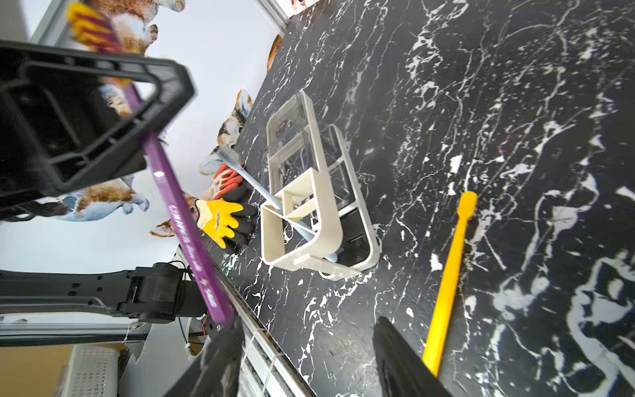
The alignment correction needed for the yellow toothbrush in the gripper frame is 0.108 m right and 0.108 m down.
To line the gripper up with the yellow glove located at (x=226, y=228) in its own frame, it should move 0.181 m left and 0.179 m down.
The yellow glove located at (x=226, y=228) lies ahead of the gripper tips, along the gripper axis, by 0.346 m.
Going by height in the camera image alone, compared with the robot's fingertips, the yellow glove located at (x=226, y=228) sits higher.
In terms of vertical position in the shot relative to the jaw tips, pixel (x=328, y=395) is further down.
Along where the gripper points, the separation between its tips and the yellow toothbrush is 0.056 m.
